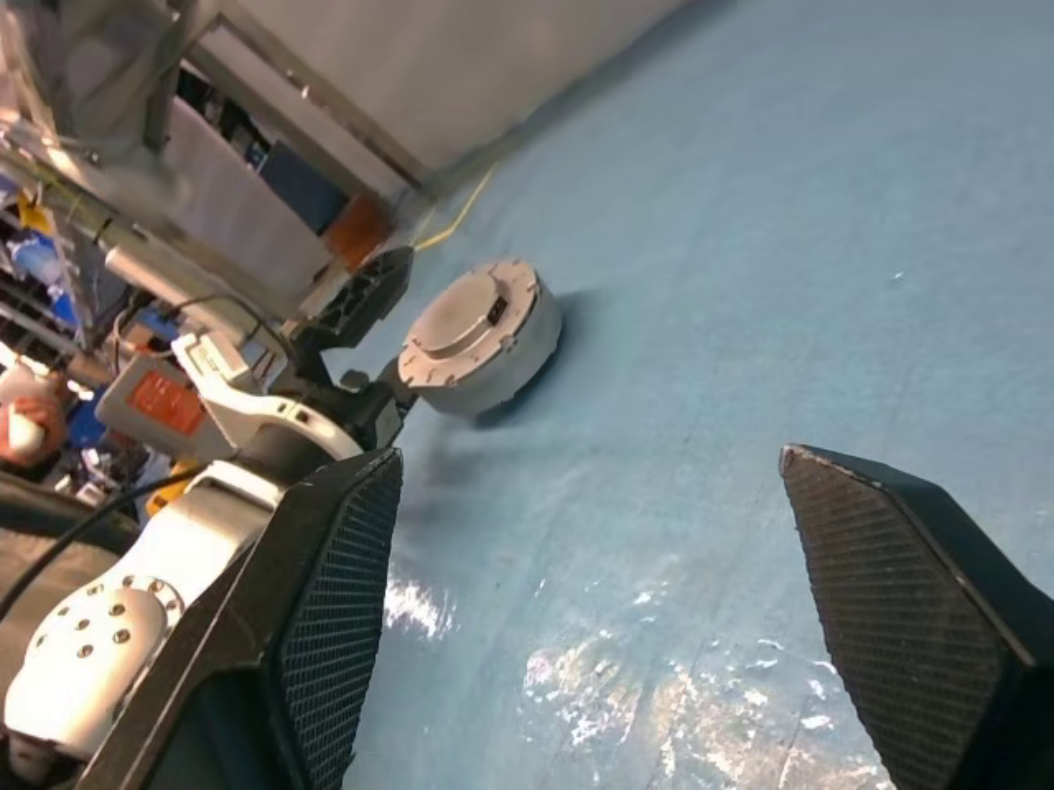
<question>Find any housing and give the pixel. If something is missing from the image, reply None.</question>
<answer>(481,338)</answer>
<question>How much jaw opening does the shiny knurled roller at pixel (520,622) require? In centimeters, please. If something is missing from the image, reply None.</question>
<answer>None</answer>
